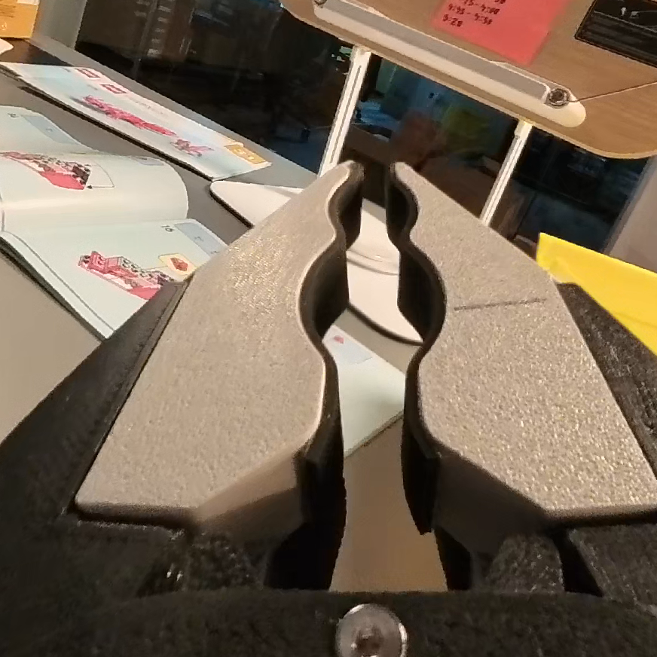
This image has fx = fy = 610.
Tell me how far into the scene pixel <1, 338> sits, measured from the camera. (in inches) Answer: Close to 9.8 in.
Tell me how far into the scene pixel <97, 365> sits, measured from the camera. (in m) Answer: Roughly 0.087 m from the viewpoint.
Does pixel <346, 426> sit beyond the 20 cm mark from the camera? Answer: yep
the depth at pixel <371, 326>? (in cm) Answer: I'd say 37.3 cm.
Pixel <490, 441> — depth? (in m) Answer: That's 0.073 m.
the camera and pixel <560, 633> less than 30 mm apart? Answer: nope
